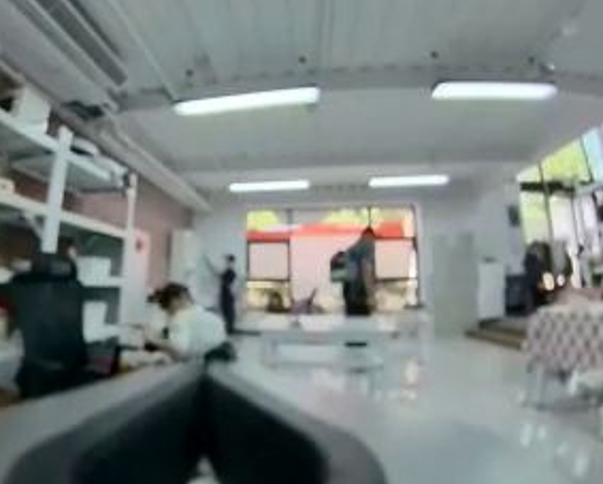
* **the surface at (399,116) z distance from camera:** 373.0 centimeters
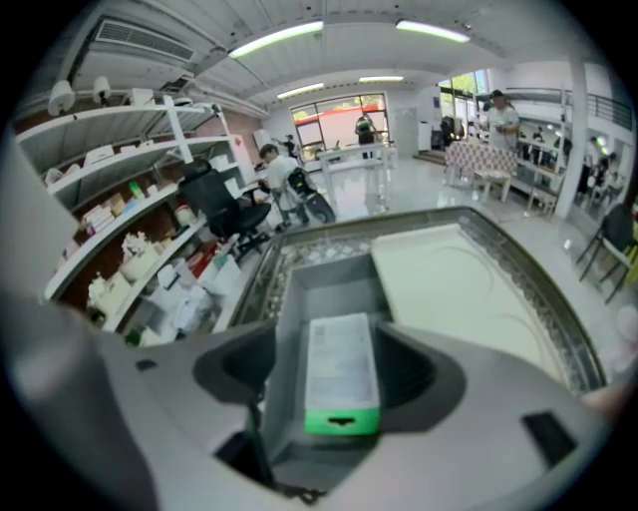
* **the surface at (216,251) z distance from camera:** 135.7 centimeters
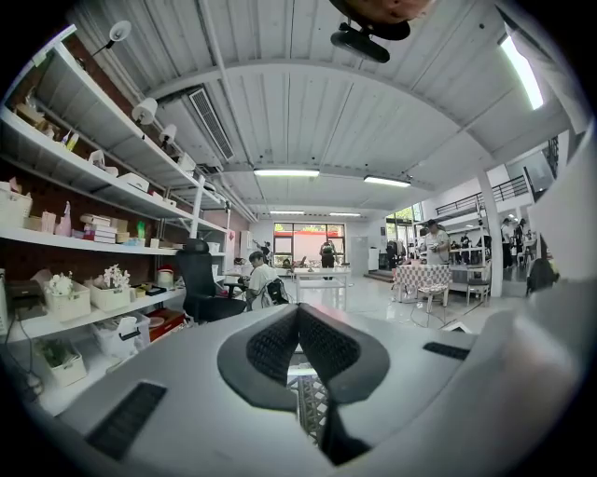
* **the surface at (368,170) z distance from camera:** 288.8 centimeters
